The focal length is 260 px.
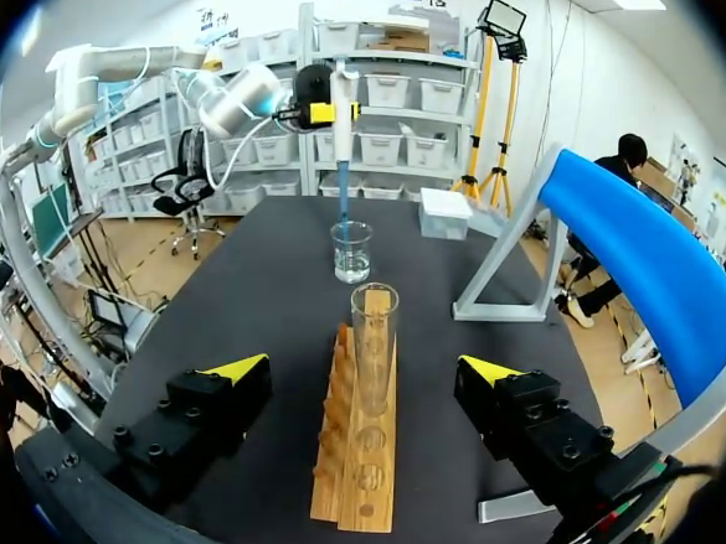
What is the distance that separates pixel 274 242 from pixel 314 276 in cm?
15.0

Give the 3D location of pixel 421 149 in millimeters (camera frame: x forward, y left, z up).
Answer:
(1621, -398, 838)

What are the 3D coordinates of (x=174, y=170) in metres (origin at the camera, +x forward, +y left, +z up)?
(1.623, 1.556, 0.827)

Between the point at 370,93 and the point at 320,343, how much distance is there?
5.508ft

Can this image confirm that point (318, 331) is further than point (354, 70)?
No

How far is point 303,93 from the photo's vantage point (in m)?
0.330

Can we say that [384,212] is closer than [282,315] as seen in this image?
No

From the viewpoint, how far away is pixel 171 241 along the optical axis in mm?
1942

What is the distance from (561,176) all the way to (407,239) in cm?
36.1

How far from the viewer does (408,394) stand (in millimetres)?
277

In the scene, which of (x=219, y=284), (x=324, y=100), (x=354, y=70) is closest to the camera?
(x=324, y=100)

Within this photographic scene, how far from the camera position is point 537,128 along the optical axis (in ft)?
5.643

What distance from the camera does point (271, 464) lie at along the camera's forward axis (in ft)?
0.667

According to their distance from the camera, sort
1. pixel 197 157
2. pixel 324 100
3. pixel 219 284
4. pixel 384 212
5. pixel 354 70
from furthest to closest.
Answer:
pixel 354 70 → pixel 197 157 → pixel 384 212 → pixel 219 284 → pixel 324 100

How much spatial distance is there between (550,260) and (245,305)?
0.461m

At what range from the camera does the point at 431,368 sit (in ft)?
0.999

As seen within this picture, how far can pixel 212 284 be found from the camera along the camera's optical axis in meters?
0.416

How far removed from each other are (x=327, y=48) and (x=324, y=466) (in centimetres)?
196.2

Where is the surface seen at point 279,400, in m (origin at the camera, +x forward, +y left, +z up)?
(0.265, 0.096, -0.149)

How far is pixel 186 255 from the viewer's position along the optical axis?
1.764 m

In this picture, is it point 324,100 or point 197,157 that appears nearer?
point 324,100

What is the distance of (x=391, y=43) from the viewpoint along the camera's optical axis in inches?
49.36

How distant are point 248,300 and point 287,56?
5.882ft
